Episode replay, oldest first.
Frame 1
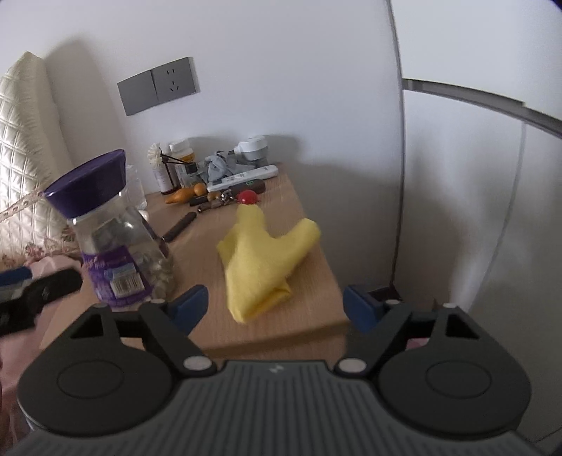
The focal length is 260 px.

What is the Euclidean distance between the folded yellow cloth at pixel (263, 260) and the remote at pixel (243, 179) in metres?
0.277
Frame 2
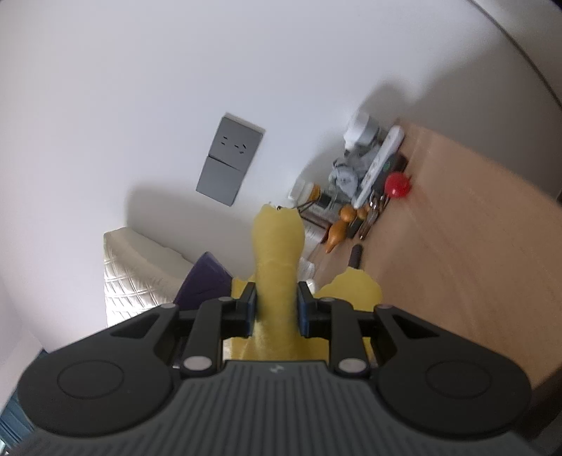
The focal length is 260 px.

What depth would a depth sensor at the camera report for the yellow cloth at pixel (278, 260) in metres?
0.137
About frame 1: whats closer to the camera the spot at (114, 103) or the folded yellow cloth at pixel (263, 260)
folded yellow cloth at pixel (263, 260)
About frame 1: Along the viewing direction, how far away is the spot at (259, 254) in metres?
0.258
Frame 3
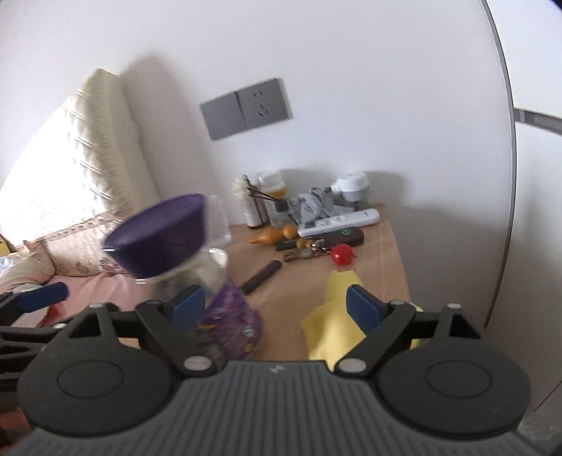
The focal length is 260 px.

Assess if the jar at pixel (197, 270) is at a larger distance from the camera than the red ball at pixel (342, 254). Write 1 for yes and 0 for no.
0
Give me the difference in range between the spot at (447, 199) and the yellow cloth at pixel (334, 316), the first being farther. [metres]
0.224
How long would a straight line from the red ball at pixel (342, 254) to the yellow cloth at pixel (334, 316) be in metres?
0.133
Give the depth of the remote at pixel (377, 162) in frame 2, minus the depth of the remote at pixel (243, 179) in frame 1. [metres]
-0.128
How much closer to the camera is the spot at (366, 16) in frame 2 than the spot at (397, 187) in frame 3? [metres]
0.157
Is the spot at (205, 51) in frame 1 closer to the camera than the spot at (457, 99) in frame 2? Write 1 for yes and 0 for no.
0
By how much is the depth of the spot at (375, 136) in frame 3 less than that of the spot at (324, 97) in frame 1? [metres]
0.076
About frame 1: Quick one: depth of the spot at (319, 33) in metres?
0.435
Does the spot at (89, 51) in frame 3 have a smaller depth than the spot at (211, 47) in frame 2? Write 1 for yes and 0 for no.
0
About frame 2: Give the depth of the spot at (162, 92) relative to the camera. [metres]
0.439
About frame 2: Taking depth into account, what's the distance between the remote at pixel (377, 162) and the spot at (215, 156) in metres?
0.300
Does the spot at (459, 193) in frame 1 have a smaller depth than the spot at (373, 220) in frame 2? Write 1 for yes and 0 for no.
0
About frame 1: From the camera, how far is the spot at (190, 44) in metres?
0.424
